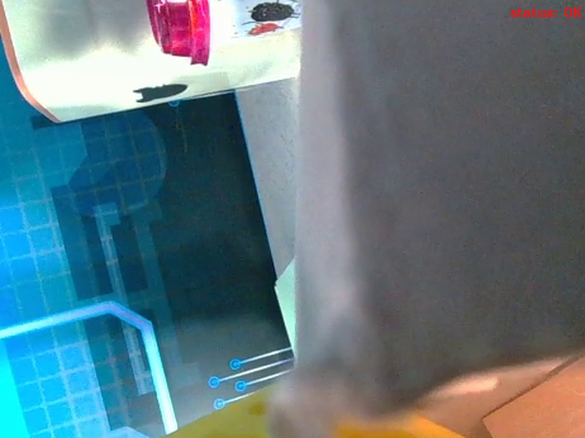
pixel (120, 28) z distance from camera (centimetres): 31.2
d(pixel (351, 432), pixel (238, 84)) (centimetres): 37.5
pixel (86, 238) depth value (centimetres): 75.1
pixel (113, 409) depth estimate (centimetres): 75.2
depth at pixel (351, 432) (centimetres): 7.1
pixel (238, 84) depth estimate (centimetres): 41.3
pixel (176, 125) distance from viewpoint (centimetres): 79.0
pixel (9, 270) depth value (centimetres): 72.5
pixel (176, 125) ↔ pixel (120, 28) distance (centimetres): 48.5
